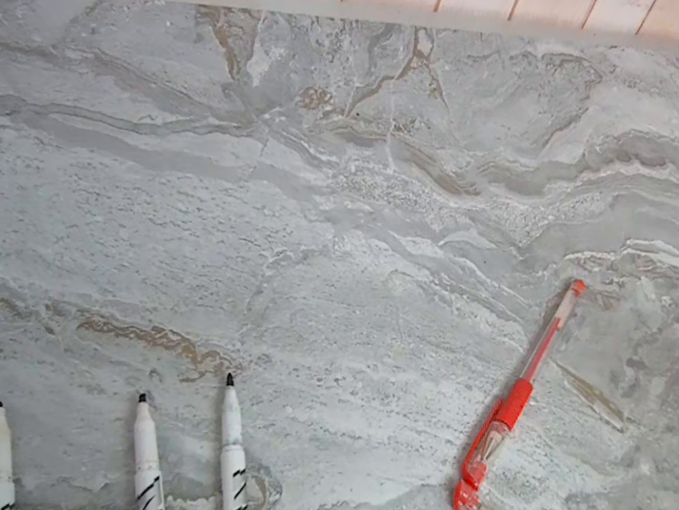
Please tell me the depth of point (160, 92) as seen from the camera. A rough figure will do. 15 inches
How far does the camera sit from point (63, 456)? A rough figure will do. 11 inches
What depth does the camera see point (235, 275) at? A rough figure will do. 13 inches
